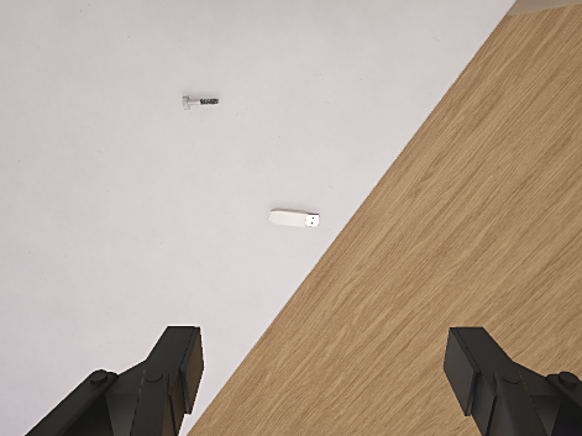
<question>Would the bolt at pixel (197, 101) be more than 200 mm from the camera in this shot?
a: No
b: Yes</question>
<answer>b</answer>
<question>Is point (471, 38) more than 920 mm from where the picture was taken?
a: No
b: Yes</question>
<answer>a</answer>
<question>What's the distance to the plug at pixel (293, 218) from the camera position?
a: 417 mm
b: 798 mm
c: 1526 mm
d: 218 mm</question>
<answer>a</answer>
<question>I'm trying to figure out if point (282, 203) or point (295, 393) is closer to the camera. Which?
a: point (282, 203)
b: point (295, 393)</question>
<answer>a</answer>
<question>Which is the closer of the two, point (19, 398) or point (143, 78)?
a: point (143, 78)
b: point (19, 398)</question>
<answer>a</answer>
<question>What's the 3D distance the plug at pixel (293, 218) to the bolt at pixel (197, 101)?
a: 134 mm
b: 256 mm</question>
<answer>a</answer>
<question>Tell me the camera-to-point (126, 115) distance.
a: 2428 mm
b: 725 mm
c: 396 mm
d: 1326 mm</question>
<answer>c</answer>
